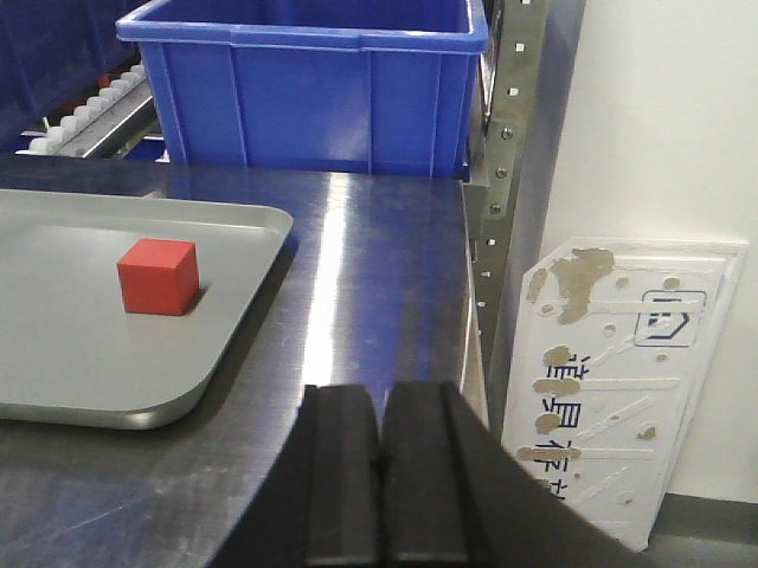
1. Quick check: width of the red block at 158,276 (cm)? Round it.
roughly 5 cm
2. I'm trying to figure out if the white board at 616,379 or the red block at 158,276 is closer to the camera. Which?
the red block
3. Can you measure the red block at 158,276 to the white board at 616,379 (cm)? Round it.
roughly 83 cm
